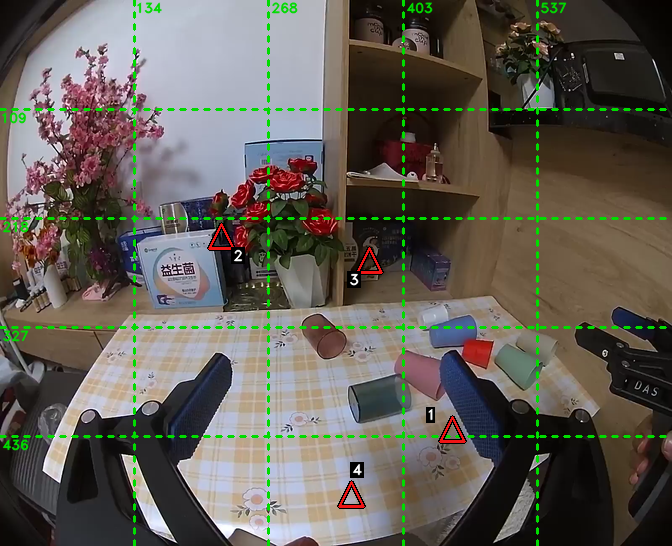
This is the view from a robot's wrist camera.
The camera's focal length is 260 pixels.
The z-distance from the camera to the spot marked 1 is 36 cm.
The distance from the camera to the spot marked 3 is 92 cm.
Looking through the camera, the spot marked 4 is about 27 cm away.
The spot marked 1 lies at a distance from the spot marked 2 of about 84 cm.
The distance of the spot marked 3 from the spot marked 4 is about 76 cm.
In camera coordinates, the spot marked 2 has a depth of 81 cm.
